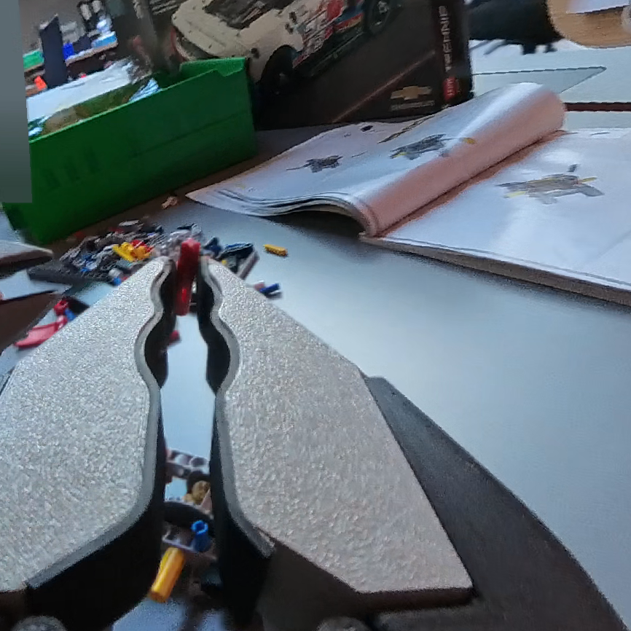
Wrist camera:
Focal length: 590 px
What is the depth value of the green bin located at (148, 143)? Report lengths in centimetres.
58.8 centimetres
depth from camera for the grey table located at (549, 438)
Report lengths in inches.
9.2 inches
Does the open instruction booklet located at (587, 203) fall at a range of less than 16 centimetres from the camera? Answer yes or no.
no
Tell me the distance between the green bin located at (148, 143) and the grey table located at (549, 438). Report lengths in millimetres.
492 millimetres
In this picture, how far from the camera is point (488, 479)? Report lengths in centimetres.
8.5 centimetres
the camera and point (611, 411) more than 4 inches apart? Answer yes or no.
yes
